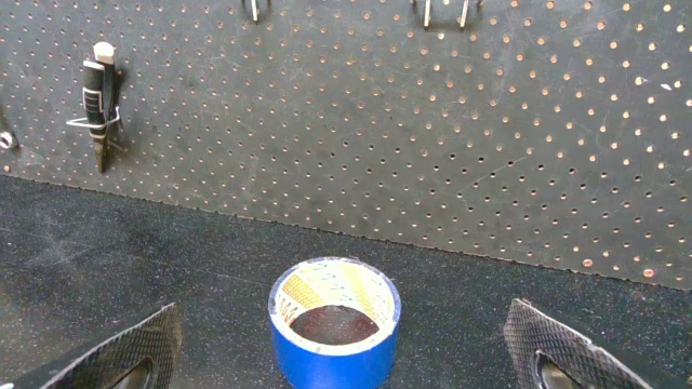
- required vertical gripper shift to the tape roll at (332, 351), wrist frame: 100 mm down
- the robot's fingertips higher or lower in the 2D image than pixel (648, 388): higher
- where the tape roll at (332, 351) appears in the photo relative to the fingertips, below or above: below
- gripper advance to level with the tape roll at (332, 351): 64 mm
